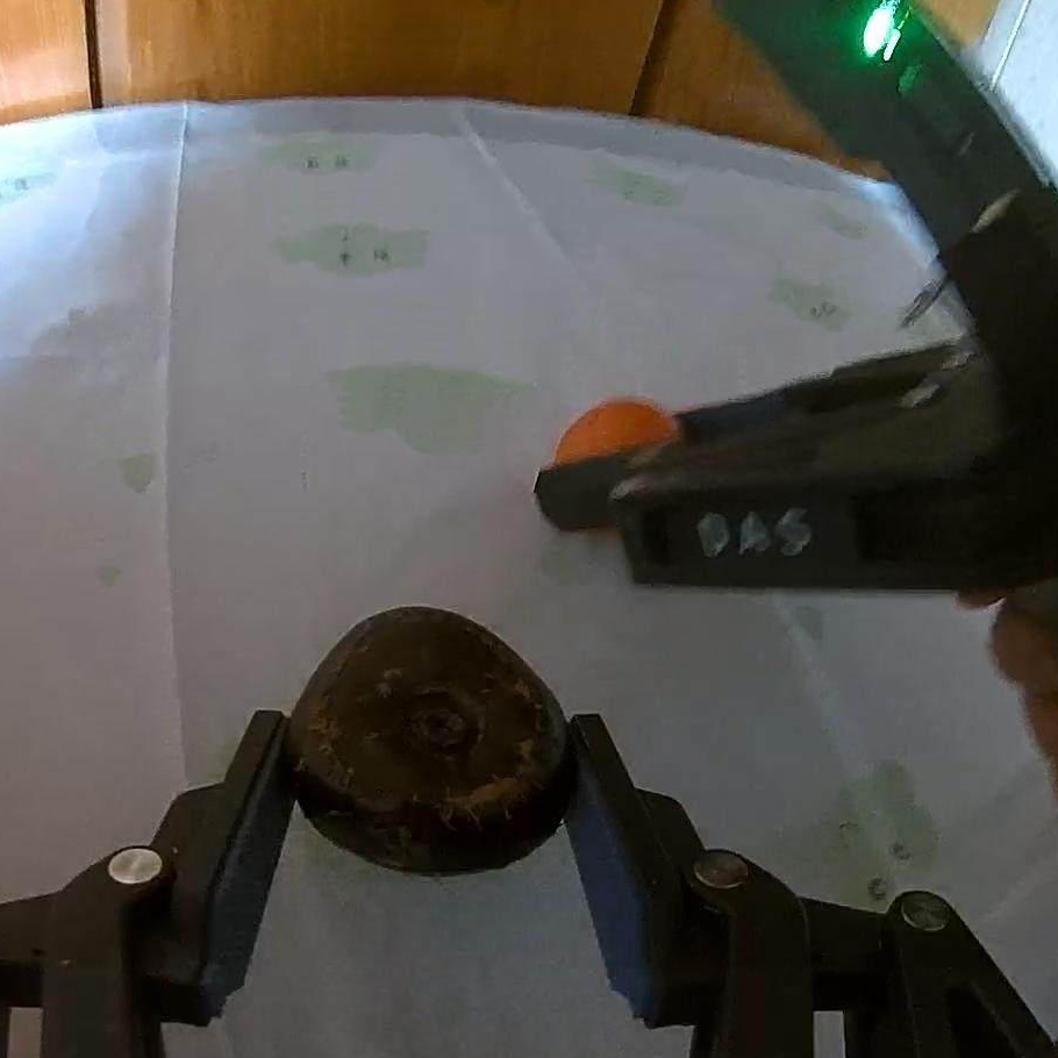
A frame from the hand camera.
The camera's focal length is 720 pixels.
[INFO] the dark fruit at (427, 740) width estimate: 4.6 centimeters
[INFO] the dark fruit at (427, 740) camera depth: 10.6 centimeters
